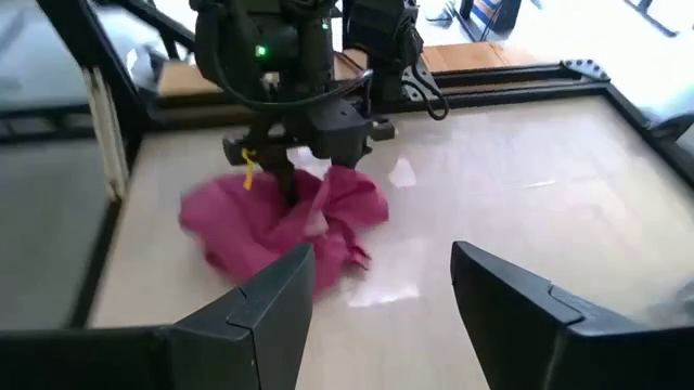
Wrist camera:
From the lens, the spot at 464,174 is about 47.7 cm away.
Relative to the camera, the spot at 356,48 sits at a depth of 48.0 cm.
The spot at 593,223 lies at roughly 43.0 cm from the camera.
The spot at 627,90 lies at roughly 56.8 cm from the camera.
The spot at 447,247 is at a depth of 40.7 cm.
The spot at 28,316 has a depth from the camera of 35.3 cm.
The estimated distance from the spot at 593,223 to the spot at 28,316 is 63.7 cm.
Taking depth into account, the spot at 464,174 and the spot at 627,90 are 34.2 cm apart.
